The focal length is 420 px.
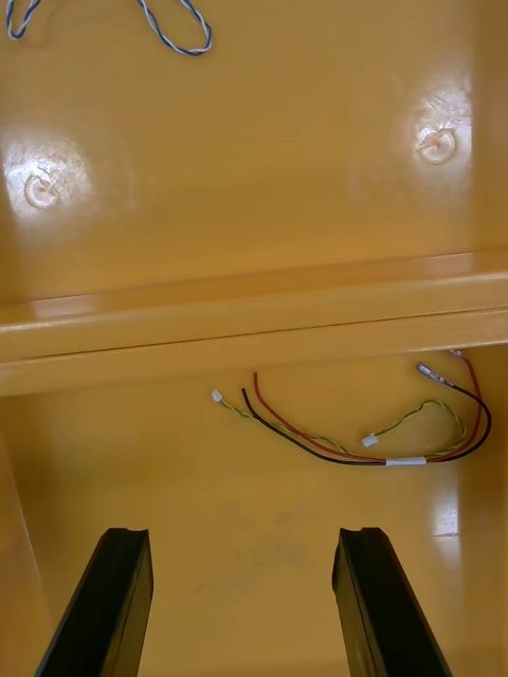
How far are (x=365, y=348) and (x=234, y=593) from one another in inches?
7.89

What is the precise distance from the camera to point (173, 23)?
0.655 ft

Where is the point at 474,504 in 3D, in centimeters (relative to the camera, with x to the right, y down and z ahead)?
(14.2, 10.3, 25.6)

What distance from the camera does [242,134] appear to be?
212mm

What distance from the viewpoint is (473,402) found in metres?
0.241

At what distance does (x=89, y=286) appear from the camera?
0.230 m

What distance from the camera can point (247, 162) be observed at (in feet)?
0.704

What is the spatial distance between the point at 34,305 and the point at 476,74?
9.95 inches

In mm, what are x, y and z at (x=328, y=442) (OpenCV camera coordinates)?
(50, 62, 248)

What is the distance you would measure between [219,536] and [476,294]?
0.204 m

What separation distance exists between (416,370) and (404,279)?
0.086m

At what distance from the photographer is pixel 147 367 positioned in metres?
0.172

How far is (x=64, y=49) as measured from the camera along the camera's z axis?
0.203 metres

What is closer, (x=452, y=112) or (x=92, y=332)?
(x=92, y=332)

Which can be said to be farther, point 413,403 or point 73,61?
point 413,403

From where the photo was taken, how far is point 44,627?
0.896 ft

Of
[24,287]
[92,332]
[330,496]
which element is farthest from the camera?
[330,496]

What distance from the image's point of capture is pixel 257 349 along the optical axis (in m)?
0.171

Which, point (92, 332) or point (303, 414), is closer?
point (92, 332)

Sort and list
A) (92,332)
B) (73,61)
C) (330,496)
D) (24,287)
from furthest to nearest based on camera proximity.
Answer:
(330,496) → (24,287) → (73,61) → (92,332)

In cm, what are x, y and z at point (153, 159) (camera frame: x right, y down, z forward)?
(-4.7, -9.2, 21.4)

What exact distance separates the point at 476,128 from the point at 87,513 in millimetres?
310

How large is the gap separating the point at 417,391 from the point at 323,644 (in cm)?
18.7
